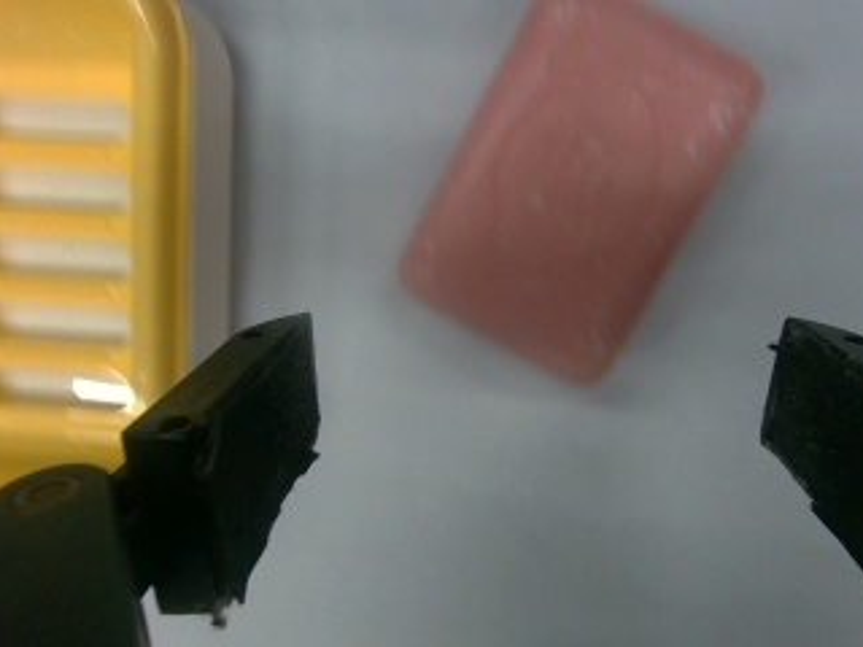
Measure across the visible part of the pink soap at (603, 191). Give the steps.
Actual size ~ 5.1 cm
Edges: (472, 117), (683, 236)
Apparent size = sqrt((683 - 472)**2 + (236 - 117)**2) = 242 px
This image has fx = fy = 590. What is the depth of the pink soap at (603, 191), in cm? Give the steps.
Depth = focal length * actual size / apparent size = 590 * 5.1 / 242 = 12.4 cm
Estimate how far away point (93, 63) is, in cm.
14.1
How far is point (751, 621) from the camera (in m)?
0.160
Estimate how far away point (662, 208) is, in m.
0.120
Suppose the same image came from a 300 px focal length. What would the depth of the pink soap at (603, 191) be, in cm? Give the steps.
Depth = focal length * actual size / apparent size = 300 * 5.1 / 242 = 6.3 cm
